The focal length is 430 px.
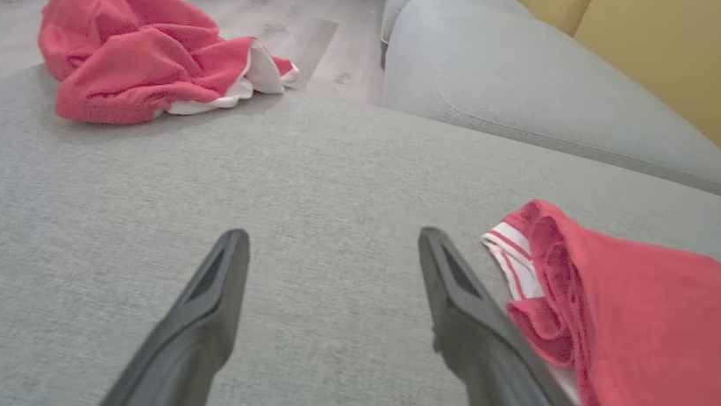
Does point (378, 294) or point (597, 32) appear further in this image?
point (597, 32)

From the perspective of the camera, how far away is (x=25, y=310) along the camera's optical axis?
6.94 inches

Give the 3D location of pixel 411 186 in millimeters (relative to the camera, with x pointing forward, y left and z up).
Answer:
(319, -37, 12)

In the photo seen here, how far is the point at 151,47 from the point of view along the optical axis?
0.303m

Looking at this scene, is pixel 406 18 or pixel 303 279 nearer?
pixel 303 279

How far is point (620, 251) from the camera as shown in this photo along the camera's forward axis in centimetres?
23.5

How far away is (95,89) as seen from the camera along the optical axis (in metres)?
0.277

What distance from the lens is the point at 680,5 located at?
41.89 inches

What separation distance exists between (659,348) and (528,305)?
2.33 inches

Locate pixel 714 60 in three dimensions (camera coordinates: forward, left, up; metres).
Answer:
(0.912, -0.734, 0.295)

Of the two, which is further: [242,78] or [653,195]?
[653,195]

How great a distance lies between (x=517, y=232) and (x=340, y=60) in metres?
1.639

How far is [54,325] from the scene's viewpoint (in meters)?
0.174

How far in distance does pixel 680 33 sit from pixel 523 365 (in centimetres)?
127.9

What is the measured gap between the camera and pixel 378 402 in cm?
18.4

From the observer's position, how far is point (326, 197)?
284 millimetres

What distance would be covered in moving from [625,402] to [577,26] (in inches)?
69.35

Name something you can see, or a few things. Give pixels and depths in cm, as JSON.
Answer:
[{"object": "folded garment", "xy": [690, 364], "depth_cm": 20.4}]
